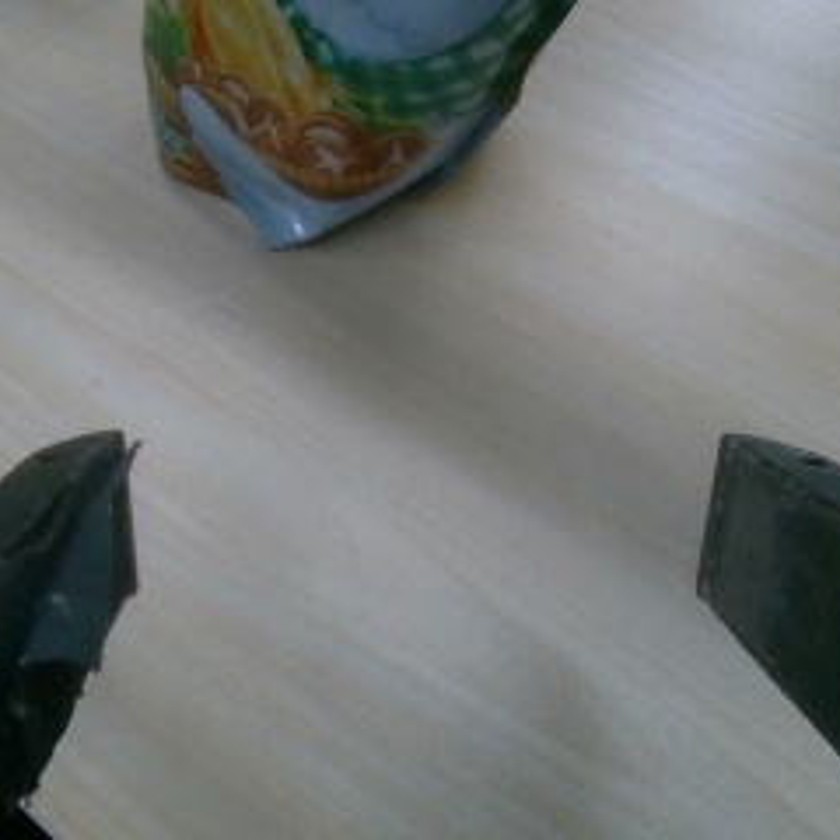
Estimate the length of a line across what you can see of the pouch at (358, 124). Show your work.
Actual size ≈ 7.8 cm
Opposite edges: (152, 124), (495, 124)
Size in the image = 495 - 152 = 343 px
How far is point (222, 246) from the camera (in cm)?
18.1
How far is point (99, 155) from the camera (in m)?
0.197
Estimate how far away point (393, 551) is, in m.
0.142
